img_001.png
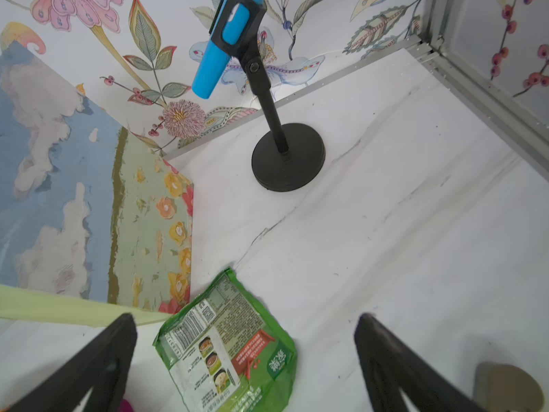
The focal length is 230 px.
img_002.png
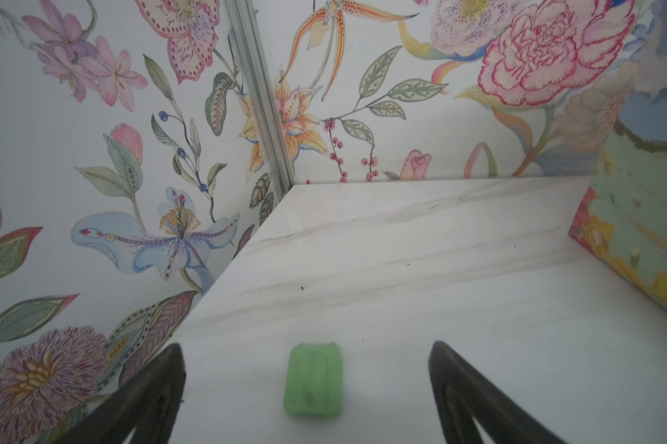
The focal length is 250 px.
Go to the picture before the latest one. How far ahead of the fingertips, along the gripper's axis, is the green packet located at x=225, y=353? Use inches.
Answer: 3.5
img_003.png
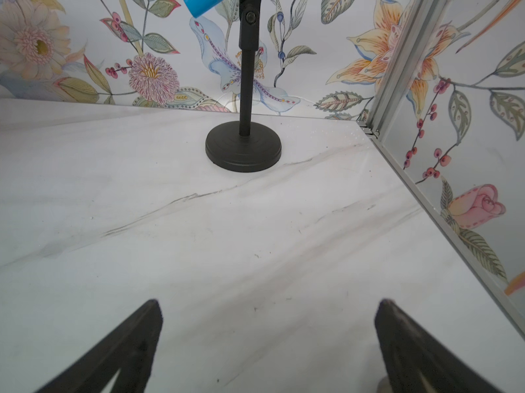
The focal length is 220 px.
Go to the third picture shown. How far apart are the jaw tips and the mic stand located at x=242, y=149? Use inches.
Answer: 9.3
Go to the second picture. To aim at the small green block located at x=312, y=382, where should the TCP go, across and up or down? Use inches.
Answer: right by 0.2, down by 4.3
